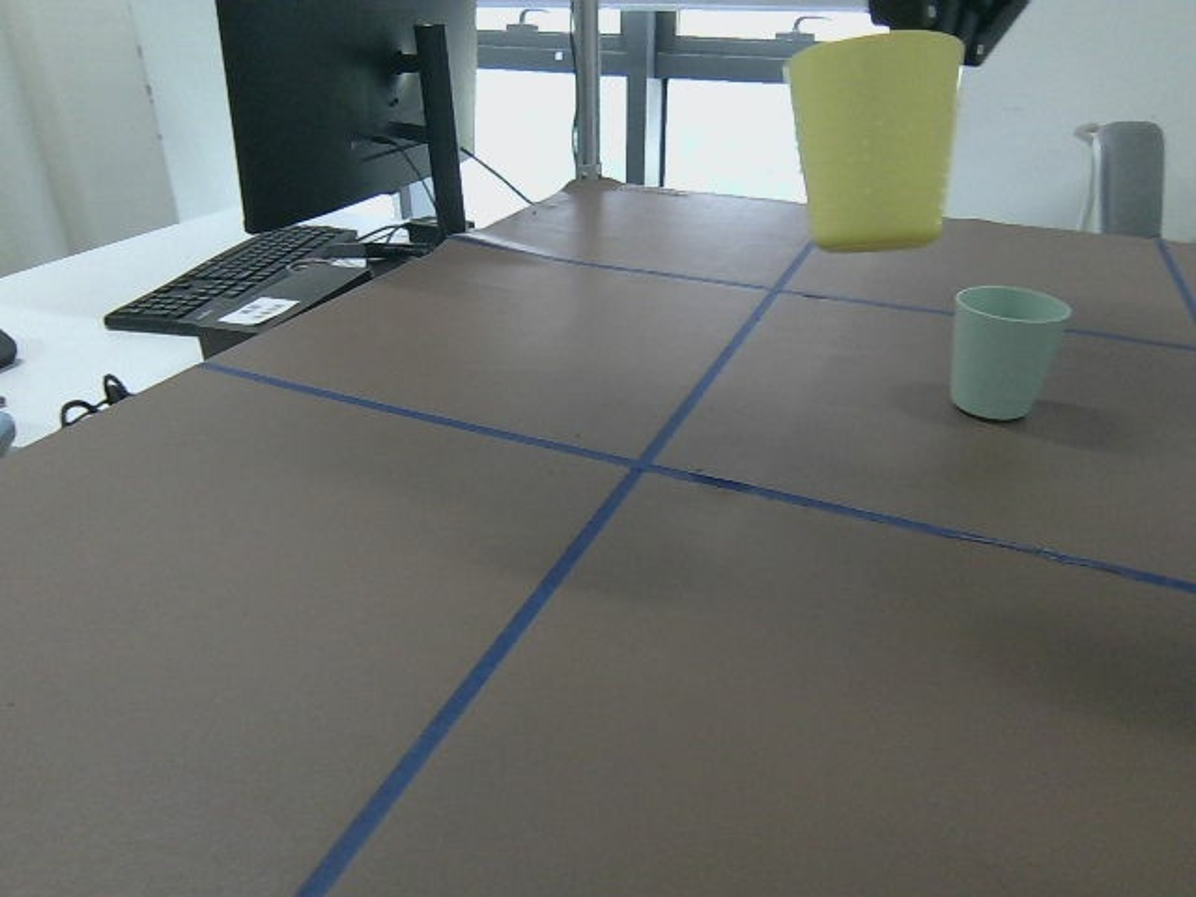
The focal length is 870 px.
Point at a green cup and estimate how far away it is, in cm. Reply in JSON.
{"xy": [1006, 337], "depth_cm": 62.1}
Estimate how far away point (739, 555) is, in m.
0.505
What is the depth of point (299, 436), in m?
0.628
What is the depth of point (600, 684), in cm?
41.4
